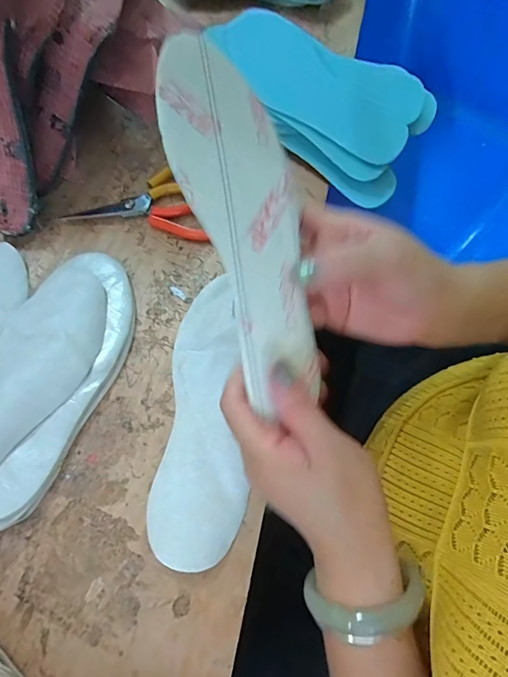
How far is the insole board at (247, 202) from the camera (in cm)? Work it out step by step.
Opposite edges: (190, 31), (316, 396)
Real span ≈ 22.3 cm
Apparent span = √((316 - 190)² + (396 - 31)²) = 386 px
Focal length ≈ 400 px
Distance from the camera = focal length × real span / apparent span = 400 × 22.3 / 386 = 23.1 cm
